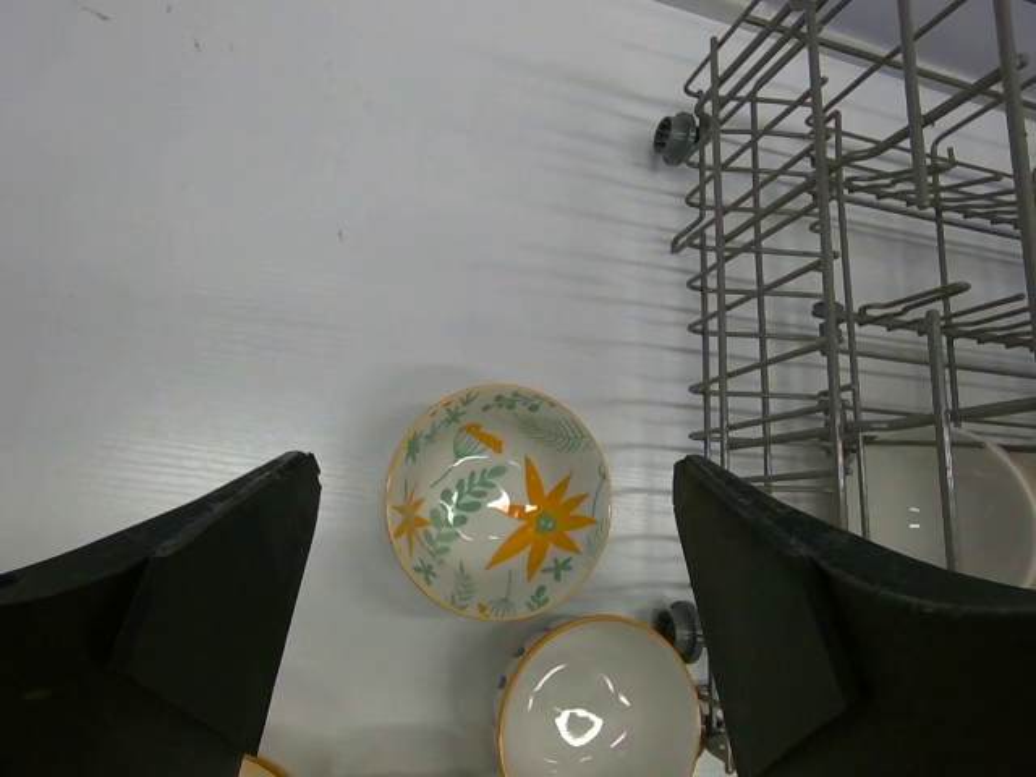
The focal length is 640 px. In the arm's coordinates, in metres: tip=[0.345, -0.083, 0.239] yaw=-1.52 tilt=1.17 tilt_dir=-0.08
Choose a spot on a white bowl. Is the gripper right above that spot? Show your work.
White bowl: at (594, 700)
Spot straight below the gripper: (406, 519)
Error right in the picture: about 0.113 m
Error up in the picture: about -0.098 m
Picture right, in the arm's axes = (cos(yaw), sin(yaw)) = (cos(-1.52), sin(-1.52)) = (0.051, -0.999)
Picture up, in the arm's axes = (-sin(yaw), cos(yaw)) = (0.999, 0.051)
Move = error right * picture right + error up * picture up = 0.113 * (0.051, -0.999) + (-0.098) * (0.999, 0.051) = (-0.092, -0.118) m
Target = tip + move = (0.345, -0.083) + (-0.092, -0.118) = (0.253, -0.201) m
Length of the move = sqrt((-0.092)^2 + (-0.118)^2) = 0.150 m
Lined up (within 0.02 m)? 0.150 >= 0.02, so no
